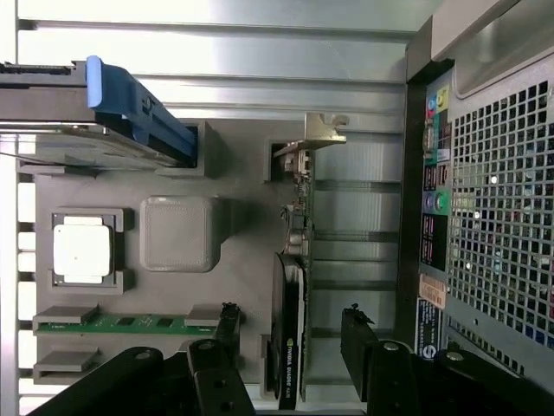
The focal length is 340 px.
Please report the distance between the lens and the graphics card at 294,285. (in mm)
193
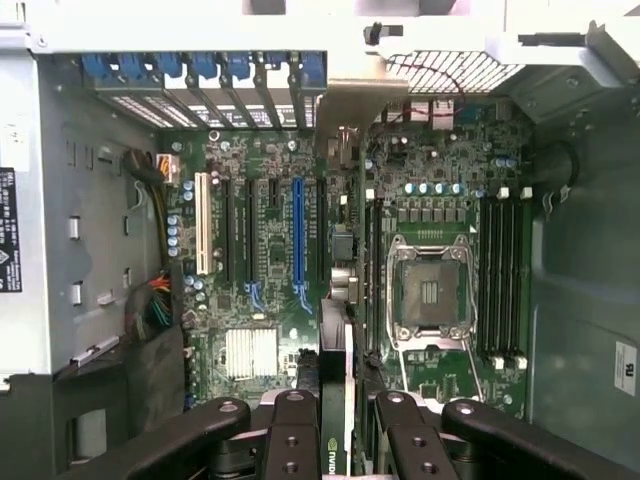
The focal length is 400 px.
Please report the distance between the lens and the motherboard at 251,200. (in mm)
342
